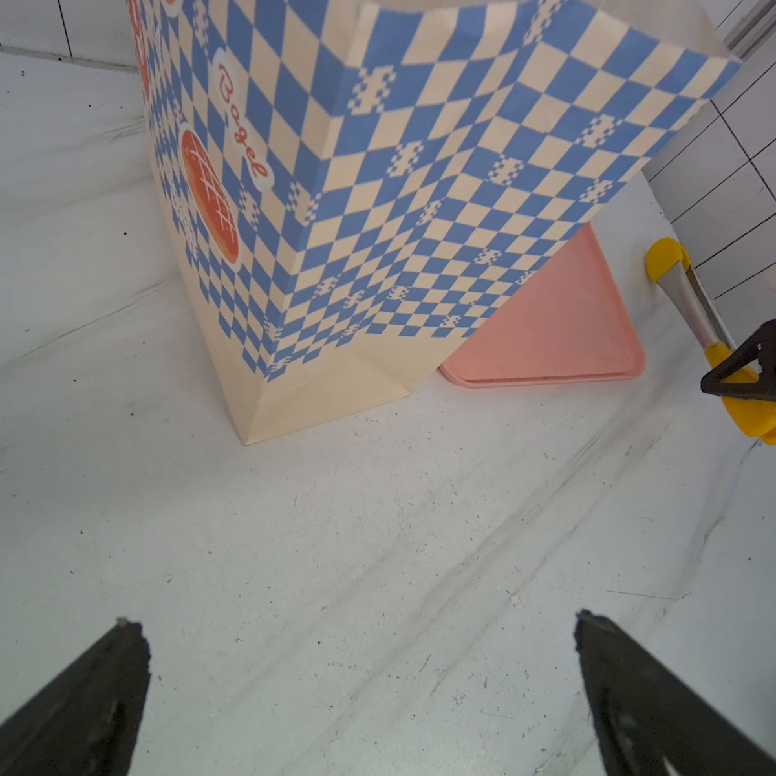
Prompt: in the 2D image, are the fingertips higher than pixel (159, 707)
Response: Yes.

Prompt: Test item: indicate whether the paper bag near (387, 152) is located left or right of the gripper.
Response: Right.

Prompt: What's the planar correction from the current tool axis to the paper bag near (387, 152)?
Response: Right by 0.4in, up by 3.5in.

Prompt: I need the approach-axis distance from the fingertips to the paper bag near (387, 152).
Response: 2.7in.

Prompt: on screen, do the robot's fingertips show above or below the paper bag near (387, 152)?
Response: Below.

